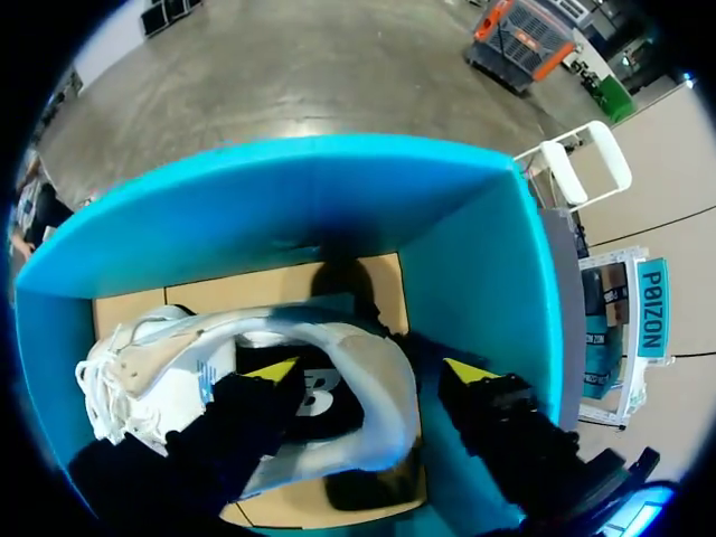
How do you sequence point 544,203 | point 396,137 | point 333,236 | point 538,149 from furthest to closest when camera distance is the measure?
1. point 544,203
2. point 538,149
3. point 333,236
4. point 396,137

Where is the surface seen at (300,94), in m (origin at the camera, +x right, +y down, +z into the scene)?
(-0.447, -1.101, 1.074)

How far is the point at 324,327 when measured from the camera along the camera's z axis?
0.287ft

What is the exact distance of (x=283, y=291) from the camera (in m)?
0.173

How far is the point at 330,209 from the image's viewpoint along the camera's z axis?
88mm

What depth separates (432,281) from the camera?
14.5 cm

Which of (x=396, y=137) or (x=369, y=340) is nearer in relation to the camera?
(x=396, y=137)

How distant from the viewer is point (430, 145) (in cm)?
6.1

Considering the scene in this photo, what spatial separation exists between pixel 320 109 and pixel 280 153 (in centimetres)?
141.3

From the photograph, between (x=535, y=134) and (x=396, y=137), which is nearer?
(x=396, y=137)

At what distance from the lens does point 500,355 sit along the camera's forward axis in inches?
3.45

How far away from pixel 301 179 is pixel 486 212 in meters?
0.072

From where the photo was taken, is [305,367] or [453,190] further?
[305,367]

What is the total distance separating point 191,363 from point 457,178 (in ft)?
0.494

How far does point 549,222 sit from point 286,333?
0.362 m

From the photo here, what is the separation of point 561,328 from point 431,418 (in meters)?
0.142

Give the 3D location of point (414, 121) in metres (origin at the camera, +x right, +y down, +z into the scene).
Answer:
(0.251, -0.945, 1.212)

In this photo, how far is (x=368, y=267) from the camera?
19.1 centimetres

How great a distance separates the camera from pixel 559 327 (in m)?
0.062

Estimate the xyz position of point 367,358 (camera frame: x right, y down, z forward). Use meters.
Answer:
(-0.002, 0.027, 0.073)

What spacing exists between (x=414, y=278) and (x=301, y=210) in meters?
0.107

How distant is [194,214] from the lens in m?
0.061

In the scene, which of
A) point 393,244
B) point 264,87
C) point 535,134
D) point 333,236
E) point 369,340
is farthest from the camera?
point 535,134
